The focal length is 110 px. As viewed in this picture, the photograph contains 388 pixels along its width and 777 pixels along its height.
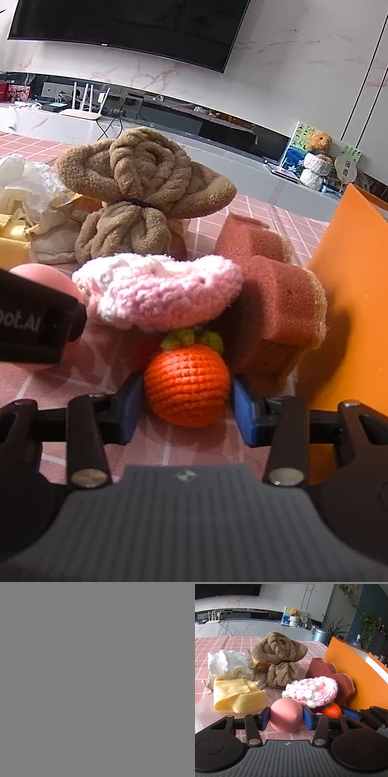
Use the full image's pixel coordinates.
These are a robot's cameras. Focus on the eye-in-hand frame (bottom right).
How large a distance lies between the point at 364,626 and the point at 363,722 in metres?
2.824

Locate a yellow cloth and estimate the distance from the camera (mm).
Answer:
(238, 698), 149 mm

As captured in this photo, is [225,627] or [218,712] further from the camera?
[225,627]

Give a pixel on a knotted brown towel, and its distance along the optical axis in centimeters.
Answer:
(279,655), 21.8 centimeters

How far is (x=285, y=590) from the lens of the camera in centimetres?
124.9

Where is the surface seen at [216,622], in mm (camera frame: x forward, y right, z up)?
(1040, -952, 754)

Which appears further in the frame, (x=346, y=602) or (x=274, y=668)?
(x=346, y=602)

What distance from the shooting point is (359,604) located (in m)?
1.646

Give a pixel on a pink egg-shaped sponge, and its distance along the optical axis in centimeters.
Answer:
[285, 715], 12.5 centimeters

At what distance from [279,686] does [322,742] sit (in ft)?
0.599

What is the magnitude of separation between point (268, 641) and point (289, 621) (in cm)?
160.5

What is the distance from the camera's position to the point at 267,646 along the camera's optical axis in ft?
0.712

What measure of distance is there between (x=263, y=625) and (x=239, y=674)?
4.427 ft

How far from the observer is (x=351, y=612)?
1.772 m

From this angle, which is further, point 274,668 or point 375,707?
point 274,668

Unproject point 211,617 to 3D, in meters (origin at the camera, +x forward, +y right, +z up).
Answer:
(1.087, -1.137, 0.926)

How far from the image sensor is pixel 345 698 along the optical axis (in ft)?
0.639

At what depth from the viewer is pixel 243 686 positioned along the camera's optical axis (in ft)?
0.552

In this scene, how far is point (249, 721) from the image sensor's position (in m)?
0.084

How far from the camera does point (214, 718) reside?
0.465 ft
